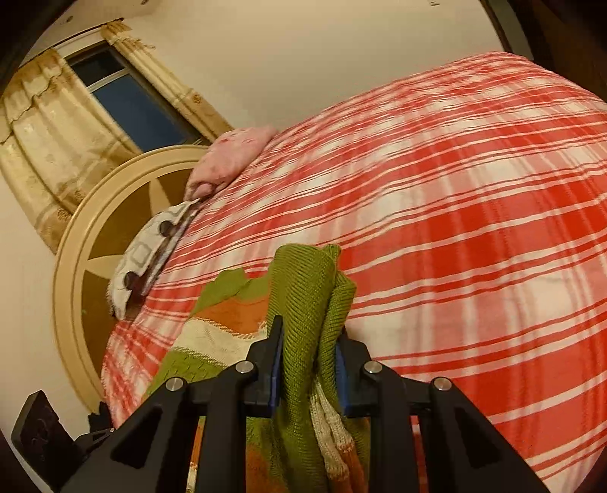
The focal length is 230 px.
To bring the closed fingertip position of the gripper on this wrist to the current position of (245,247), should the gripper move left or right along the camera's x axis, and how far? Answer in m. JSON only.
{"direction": "left", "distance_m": 0.117}

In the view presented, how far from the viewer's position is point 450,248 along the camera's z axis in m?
0.19

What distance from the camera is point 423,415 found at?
5.8 cm

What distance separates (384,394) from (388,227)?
221 millimetres

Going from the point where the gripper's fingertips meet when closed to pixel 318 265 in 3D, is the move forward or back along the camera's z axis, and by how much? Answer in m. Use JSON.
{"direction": "back", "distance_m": 0.027}

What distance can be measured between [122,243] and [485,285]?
50.98 inches

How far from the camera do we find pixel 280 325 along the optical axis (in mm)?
96

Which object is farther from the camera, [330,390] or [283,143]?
[283,143]

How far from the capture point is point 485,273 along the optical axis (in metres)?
0.15

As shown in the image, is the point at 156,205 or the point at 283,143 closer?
the point at 283,143

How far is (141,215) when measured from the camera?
993 millimetres

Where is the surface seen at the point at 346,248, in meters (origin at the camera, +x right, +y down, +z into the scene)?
(0.050, -0.015, 0.275)

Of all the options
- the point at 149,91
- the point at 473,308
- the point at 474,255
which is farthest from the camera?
the point at 149,91

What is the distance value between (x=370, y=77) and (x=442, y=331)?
1.73 meters

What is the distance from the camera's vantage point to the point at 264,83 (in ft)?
4.25

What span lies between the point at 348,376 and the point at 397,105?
674 millimetres

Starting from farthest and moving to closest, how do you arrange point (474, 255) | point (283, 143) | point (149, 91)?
point (149, 91) > point (283, 143) > point (474, 255)

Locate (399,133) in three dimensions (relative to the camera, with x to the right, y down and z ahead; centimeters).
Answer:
(18.8, -25.3, 38.5)

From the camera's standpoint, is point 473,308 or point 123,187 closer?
point 473,308

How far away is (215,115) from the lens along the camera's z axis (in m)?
1.35

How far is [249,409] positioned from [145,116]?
175.6cm

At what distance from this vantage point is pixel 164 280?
68.4 cm

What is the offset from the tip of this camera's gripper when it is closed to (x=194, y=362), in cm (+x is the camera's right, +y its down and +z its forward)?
(-8.8, 4.4, 2.7)

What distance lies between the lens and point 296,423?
78 mm

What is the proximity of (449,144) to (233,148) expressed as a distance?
1039 mm

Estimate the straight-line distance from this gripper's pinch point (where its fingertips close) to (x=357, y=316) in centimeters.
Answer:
9.1

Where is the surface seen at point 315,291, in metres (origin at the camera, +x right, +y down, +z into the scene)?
(0.004, 0.013, 0.096)
